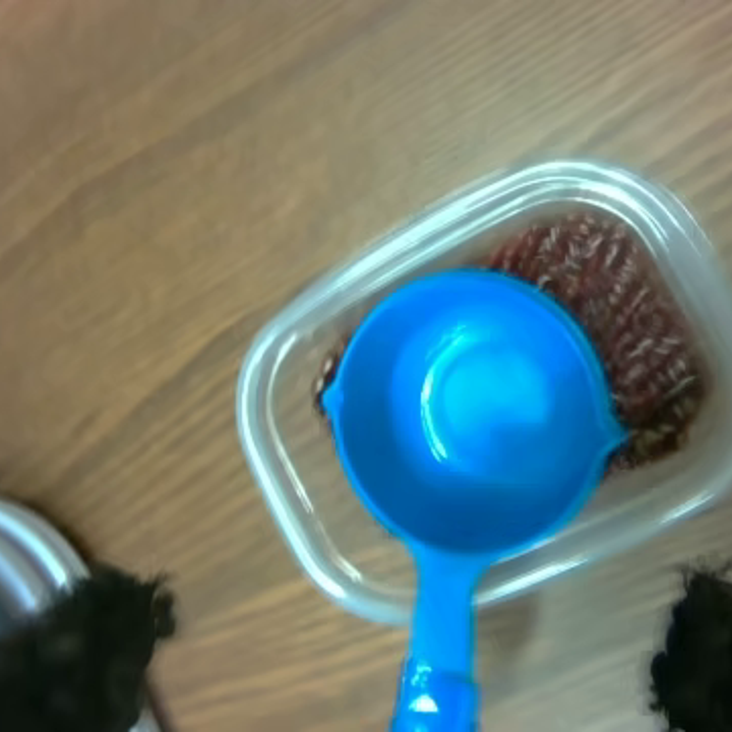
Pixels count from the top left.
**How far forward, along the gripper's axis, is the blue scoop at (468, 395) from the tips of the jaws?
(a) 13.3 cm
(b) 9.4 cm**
(a) 13.3 cm

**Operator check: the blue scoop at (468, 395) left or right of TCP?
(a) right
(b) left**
(a) right

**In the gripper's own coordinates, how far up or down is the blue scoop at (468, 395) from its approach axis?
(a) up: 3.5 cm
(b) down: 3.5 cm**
(b) down: 3.5 cm

